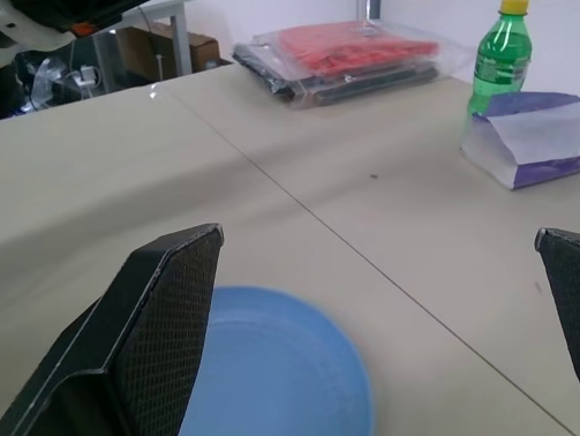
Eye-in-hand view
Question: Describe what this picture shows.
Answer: A gripper's black fingers are open above a pale tabletop with a round blue plate, a green bottle with a yellow cap, a white-and-purple packet and some items in clear plastic bags.

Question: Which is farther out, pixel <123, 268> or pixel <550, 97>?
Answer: pixel <550, 97>

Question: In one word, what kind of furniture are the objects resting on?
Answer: Table

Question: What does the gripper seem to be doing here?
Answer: Picking or placing tabletop items

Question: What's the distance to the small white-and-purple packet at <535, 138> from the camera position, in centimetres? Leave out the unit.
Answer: 49.1

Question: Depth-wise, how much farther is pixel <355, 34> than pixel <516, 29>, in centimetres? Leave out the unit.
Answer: 22.2

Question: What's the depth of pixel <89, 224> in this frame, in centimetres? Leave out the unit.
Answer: 47.6

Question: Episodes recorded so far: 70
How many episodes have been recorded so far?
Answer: 70 episodes

